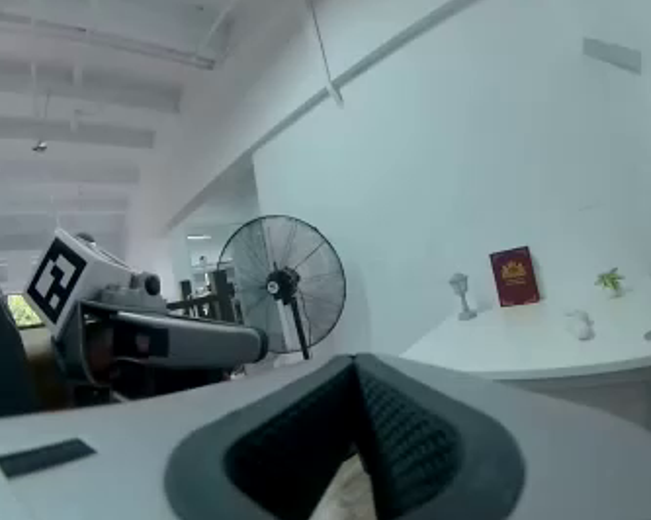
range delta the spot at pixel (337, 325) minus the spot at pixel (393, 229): 1.2 feet
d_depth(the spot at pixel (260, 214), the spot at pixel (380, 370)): 7.2 feet
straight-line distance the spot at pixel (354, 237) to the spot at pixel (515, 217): 2.8 feet
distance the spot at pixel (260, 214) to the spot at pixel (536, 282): 6.3 feet
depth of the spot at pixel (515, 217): 3.4 feet
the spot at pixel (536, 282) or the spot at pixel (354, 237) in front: the spot at pixel (536, 282)
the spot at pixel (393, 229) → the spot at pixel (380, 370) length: 4.6 feet
